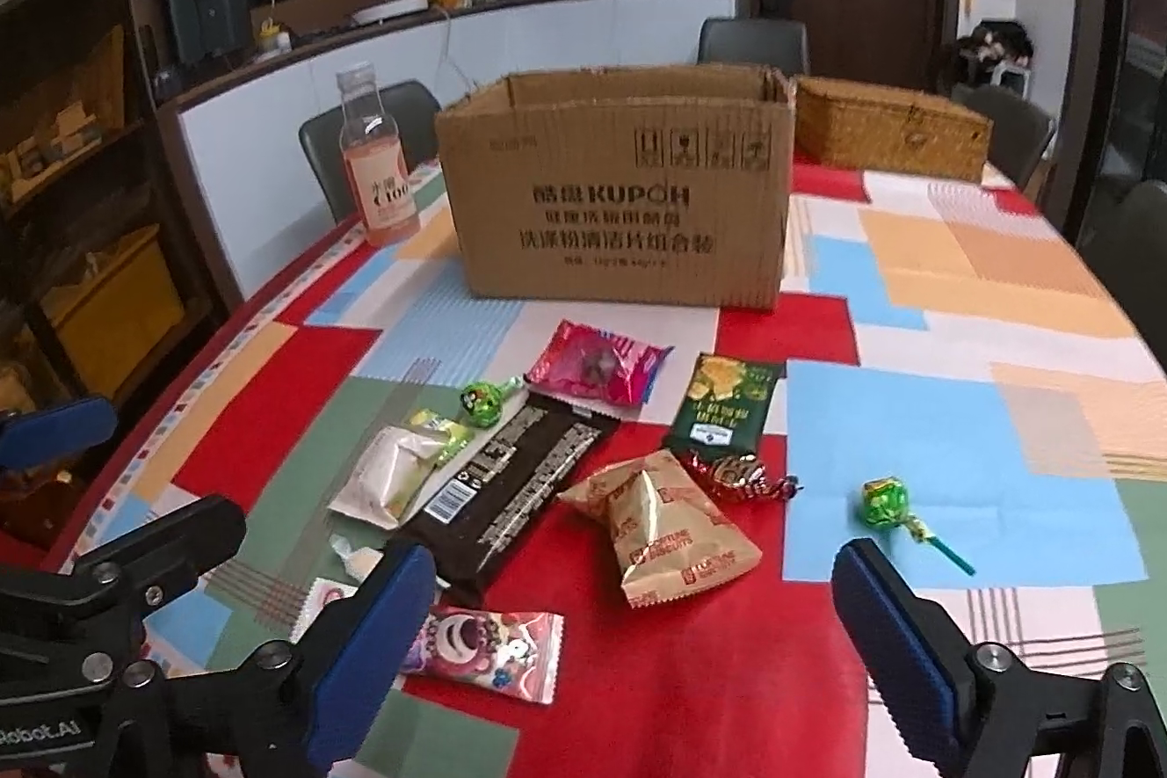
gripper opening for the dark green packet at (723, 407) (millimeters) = 46
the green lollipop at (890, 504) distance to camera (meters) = 0.227
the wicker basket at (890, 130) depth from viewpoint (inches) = 22.4
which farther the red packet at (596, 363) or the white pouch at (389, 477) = red packet
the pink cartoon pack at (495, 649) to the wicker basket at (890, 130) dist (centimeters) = 68.0
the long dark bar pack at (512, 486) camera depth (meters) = 0.253
